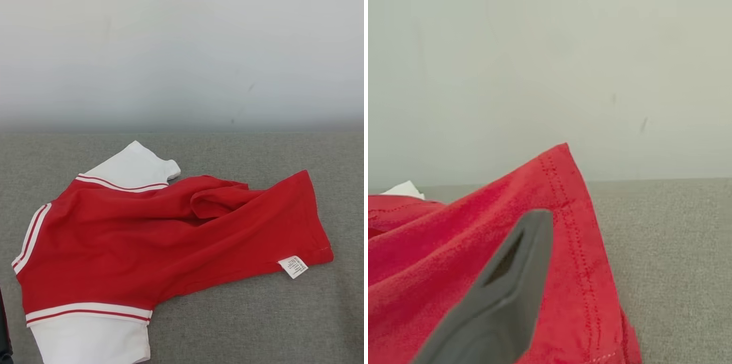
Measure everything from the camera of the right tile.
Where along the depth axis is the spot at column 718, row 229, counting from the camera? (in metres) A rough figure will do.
The camera is 0.32 m from the spot at column 718, row 229.
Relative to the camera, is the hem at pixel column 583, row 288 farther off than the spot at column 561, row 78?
nope
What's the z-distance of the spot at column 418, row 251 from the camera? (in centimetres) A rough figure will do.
It's about 27 cm away.
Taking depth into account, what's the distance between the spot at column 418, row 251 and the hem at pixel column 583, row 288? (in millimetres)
Straight line: 90 mm.
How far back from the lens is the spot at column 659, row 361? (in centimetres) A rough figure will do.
It's about 23 cm away.
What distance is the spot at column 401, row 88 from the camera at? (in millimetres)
Depth: 649 mm.
